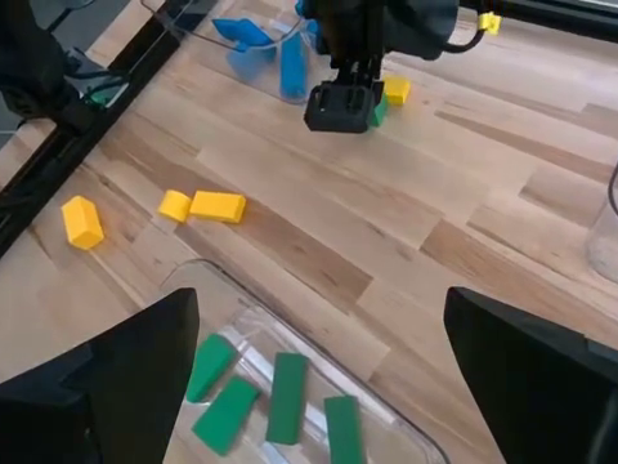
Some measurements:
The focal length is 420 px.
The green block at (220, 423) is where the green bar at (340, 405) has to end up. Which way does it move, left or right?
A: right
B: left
B: left
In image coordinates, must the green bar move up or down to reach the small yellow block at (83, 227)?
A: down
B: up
B: up
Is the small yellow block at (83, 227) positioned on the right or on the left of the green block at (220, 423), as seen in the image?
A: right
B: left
B: left
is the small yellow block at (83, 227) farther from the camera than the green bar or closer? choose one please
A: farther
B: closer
A: farther
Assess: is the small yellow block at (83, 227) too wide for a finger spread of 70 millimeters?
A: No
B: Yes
A: No
